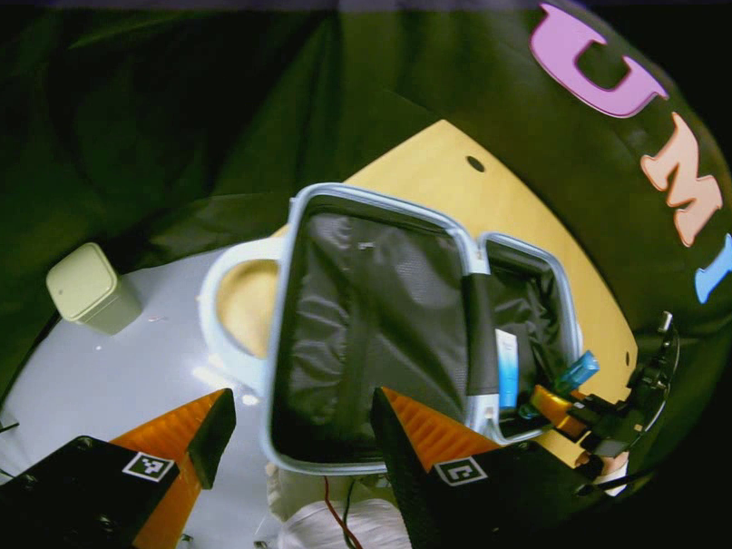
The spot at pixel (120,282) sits 564 millimetres from the camera.
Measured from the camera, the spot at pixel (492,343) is 303 millimetres away.
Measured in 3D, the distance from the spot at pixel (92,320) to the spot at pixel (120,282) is 159 millimetres.
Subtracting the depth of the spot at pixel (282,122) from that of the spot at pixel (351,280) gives -457 millimetres.
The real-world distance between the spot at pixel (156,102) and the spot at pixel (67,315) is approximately 625 millimetres.
